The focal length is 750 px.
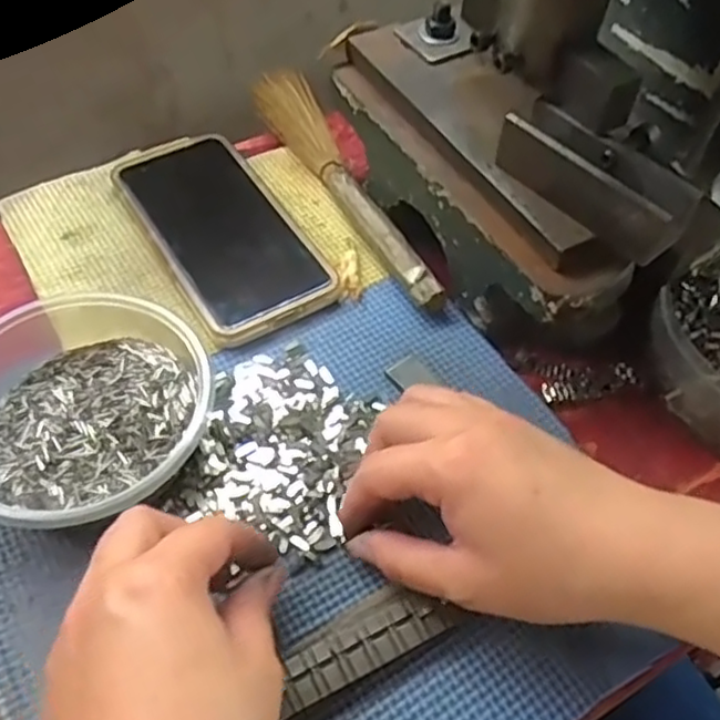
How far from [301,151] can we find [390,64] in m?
0.087

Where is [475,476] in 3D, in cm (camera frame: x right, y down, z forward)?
(4.1, 4.2, 26.5)

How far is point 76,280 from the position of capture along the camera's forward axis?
1.367ft

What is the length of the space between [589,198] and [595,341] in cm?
9.7

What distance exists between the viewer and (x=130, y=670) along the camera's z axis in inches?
8.44

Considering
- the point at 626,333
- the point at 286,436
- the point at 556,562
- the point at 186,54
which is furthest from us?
the point at 186,54

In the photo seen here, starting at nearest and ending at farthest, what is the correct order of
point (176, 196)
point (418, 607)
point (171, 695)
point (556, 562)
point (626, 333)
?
1. point (171, 695)
2. point (556, 562)
3. point (418, 607)
4. point (626, 333)
5. point (176, 196)

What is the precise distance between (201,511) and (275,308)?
11.8 centimetres

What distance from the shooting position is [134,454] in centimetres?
32.3

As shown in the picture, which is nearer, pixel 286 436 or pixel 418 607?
pixel 418 607

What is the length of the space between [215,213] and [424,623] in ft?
0.838

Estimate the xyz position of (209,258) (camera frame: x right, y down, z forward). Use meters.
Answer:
(-0.083, -0.056, 0.412)

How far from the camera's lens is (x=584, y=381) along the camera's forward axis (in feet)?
1.302

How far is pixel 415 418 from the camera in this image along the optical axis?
0.309 m

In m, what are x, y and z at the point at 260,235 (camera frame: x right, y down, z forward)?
(-0.056, -0.070, 0.422)

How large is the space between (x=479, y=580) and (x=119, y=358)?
19.7 centimetres

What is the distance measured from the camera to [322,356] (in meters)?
0.390

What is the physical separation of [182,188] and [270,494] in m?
0.206

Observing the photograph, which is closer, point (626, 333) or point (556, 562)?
point (556, 562)

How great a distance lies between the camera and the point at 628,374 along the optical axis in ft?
1.271

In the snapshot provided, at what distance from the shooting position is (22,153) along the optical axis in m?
0.636

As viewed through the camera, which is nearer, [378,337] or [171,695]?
[171,695]

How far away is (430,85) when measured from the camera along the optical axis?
408 mm
